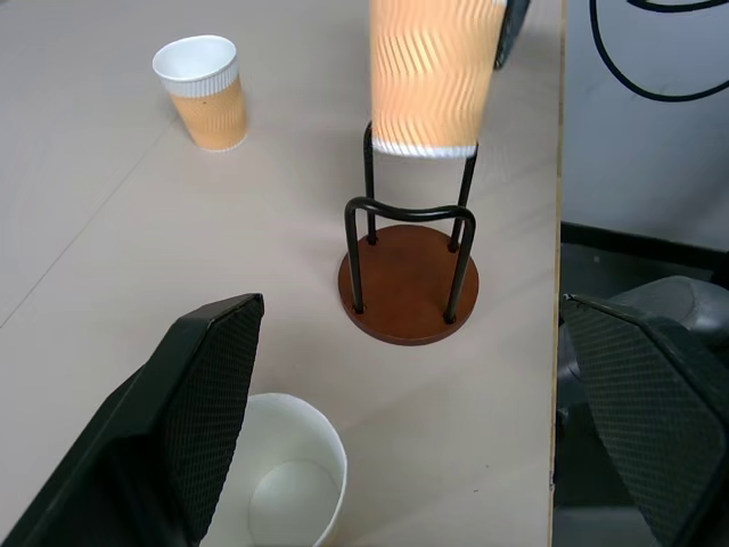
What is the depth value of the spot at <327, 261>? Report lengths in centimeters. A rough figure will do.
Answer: 36 cm
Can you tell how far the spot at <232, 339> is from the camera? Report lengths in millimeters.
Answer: 84 mm
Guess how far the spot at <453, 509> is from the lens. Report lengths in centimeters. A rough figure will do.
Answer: 26 cm
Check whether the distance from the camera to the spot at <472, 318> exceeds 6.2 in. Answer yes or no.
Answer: Yes
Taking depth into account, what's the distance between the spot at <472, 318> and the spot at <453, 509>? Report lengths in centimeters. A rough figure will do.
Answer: 13 cm
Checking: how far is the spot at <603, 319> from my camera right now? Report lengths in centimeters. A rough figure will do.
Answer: 9 cm
